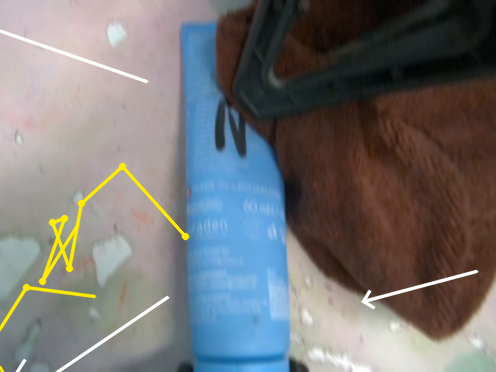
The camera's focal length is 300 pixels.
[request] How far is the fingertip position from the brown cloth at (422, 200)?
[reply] 0.071 metres
